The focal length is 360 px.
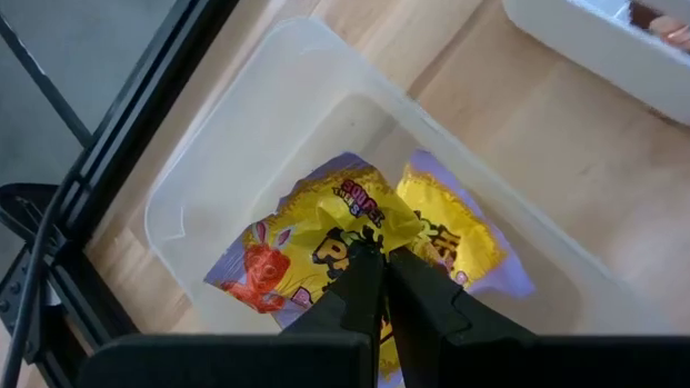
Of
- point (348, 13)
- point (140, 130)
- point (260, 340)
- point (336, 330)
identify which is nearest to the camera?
point (260, 340)

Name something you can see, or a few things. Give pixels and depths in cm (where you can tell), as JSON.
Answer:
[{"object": "clear bin", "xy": [216, 138]}, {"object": "yellow packet", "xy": [299, 249], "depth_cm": 10.9}]

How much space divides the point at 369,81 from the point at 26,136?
85.59 inches

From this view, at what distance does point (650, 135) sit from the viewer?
0.155 metres

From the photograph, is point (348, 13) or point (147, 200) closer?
point (348, 13)

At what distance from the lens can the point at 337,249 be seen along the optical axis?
10.7 cm

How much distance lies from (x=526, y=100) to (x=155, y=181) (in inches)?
9.71

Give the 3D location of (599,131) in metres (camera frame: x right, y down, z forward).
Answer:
(0.117, -0.029, 0.162)

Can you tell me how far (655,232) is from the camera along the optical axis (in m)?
0.152

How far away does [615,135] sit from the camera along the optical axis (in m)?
0.160

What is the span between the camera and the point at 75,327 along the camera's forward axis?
0.895ft

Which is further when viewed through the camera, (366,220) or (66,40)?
(66,40)

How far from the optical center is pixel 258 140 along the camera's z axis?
0.231 m

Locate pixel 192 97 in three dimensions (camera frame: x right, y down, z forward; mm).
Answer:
(-106, -67, 252)

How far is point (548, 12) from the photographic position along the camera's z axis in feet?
0.548

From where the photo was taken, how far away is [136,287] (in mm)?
266

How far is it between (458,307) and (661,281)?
144mm

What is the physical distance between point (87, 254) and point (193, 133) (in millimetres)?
139
